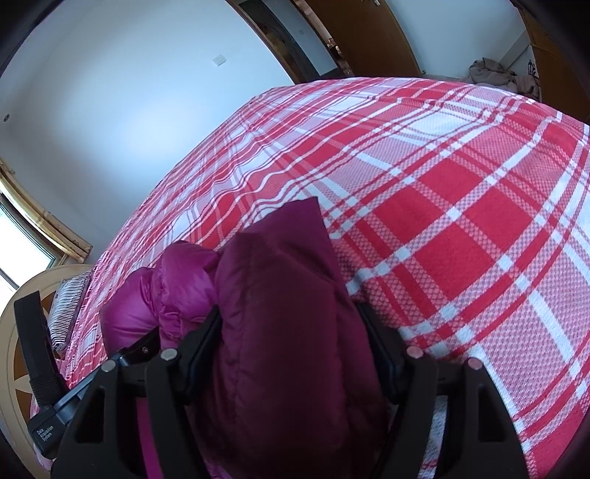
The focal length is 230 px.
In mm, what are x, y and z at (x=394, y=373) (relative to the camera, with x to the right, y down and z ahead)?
(37, 43, 65)

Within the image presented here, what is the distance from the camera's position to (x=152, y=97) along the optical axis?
1.387 meters

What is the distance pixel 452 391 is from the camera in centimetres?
5.4

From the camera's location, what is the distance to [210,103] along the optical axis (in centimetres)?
161.5

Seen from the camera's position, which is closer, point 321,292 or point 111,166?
point 321,292

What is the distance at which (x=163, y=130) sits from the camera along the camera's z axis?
1.620 meters

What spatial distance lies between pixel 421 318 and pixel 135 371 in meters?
0.122

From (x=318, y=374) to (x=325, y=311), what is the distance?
0.081 feet

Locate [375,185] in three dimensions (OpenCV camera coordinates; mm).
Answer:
(60, -45, 141)

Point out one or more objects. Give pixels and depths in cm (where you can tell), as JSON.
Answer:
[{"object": "jacket", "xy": [177, 279], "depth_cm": 12.8}, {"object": "striped pillow", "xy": [68, 313]}, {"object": "plaid cover", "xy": [442, 220], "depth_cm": 9.9}]

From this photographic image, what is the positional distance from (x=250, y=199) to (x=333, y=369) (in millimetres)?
202

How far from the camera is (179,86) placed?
141.7 centimetres

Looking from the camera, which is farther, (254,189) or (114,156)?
(114,156)

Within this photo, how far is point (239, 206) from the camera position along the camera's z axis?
245 mm

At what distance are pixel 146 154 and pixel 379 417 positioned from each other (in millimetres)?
2346

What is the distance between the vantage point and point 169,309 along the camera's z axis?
0.429 ft

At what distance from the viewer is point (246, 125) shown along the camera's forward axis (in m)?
0.563

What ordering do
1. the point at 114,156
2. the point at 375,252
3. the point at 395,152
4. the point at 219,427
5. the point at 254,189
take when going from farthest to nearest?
the point at 114,156 → the point at 254,189 → the point at 395,152 → the point at 375,252 → the point at 219,427
